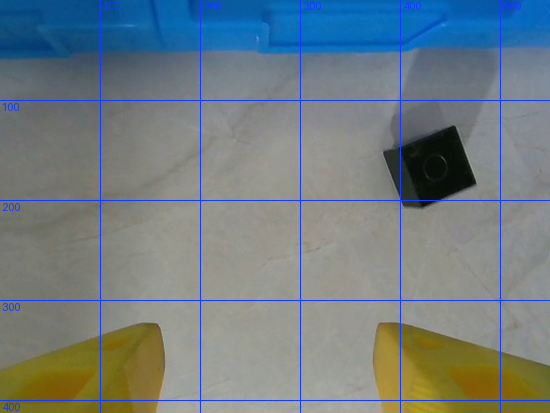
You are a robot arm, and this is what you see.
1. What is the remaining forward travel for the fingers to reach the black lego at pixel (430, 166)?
113 millimetres.
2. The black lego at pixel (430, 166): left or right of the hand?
Right.
